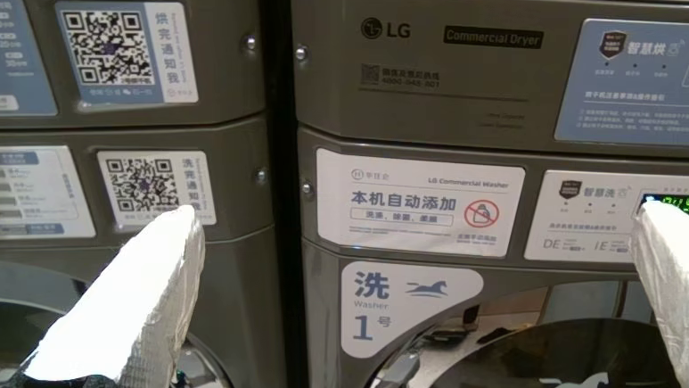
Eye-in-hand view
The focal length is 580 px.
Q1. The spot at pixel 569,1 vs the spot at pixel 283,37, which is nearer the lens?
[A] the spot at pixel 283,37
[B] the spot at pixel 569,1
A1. [B]

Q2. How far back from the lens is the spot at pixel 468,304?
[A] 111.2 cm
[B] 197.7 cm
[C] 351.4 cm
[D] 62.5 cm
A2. [D]

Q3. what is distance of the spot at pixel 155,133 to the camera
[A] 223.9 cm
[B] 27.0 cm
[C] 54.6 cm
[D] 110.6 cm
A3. [C]

